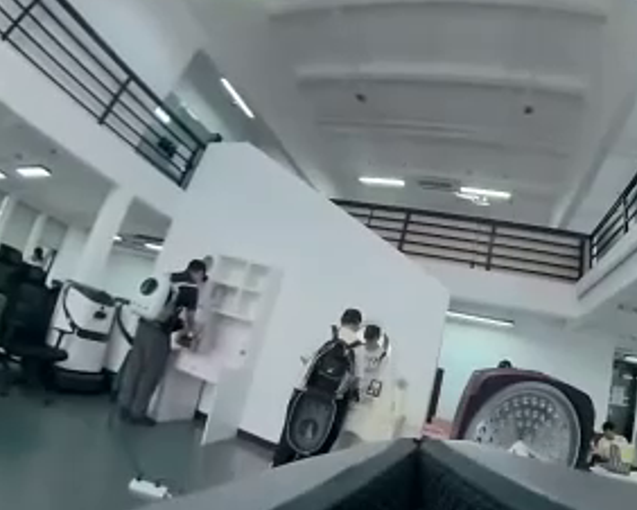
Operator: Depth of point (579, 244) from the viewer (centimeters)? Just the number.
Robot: 426.5
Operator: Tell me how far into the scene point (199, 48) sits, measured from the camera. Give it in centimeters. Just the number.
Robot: 513.7
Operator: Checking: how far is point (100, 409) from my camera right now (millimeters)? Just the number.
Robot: 3134
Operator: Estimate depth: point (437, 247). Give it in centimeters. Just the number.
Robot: 516.7
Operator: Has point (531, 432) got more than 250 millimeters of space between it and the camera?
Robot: yes
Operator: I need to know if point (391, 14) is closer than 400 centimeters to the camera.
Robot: no
